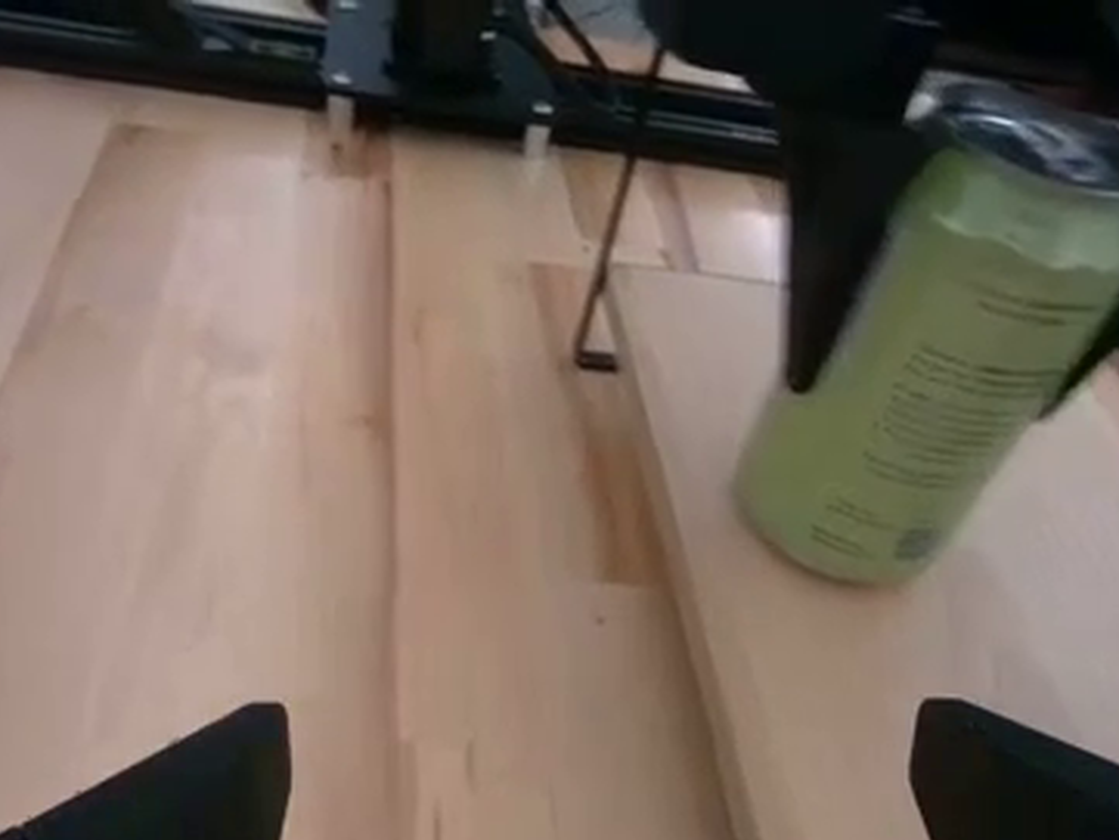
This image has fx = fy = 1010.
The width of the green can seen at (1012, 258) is 53 millimetres.
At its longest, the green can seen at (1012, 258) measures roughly 128 millimetres.
